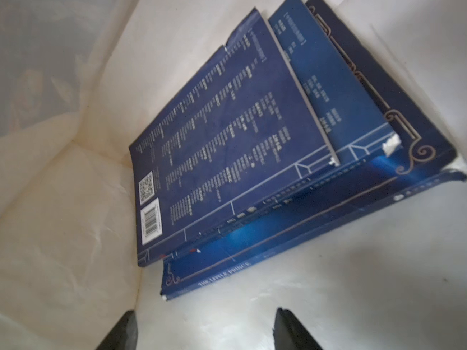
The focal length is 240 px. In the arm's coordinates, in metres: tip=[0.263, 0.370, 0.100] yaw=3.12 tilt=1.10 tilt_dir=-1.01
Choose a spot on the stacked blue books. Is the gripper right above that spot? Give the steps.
Stacked blue books: pixel (233, 144)
Where the gripper would land: (310, 309)
Offset right in the picture ≈ -0.026 m
Offset up in the picture ≈ 0.102 m
Picture right, in the arm's axes = (cos(yaw), sin(yaw)) = (cos(3.12), sin(3.12)) = (-1.000, 0.022)
Picture up, in the arm's axes = (-sin(yaw), cos(yaw)) = (-0.022, -1.000)
Move = offset right · picture right + offset up · picture up = -0.026 · (-1.000, 0.022) + 0.102 · (-0.022, -1.000) = (0.024, -0.103) m
Target = tip + move = (0.263, 0.370) + (0.024, -0.103) = (0.287, 0.267) m
Distance to move = √(0.024² + (-0.103)²) = 0.106 m
Lined up (within 0.02 m)? 0.106 ≥ 0.02, so no
